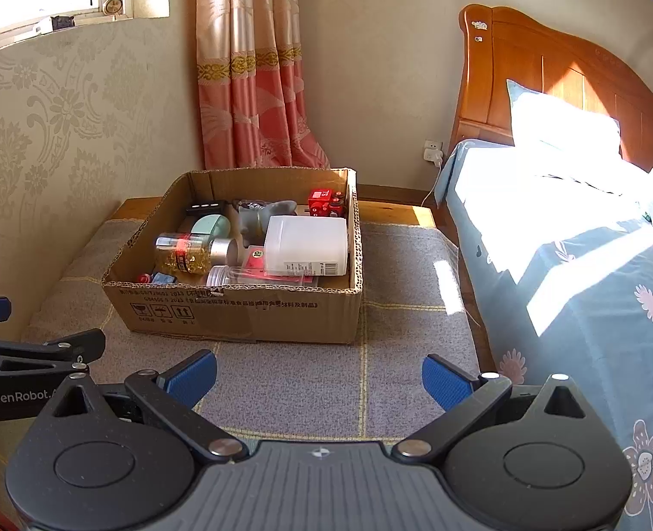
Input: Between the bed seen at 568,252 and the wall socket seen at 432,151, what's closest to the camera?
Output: The bed.
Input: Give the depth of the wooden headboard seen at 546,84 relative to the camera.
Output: 38.1 inches.
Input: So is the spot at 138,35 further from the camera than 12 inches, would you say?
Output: Yes.
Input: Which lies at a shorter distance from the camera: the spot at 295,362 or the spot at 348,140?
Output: The spot at 295,362.
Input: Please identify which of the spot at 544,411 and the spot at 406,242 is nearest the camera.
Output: The spot at 544,411.
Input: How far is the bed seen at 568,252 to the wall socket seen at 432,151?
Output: 36.5 inches.
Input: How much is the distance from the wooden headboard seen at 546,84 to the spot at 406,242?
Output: 49.1 inches.
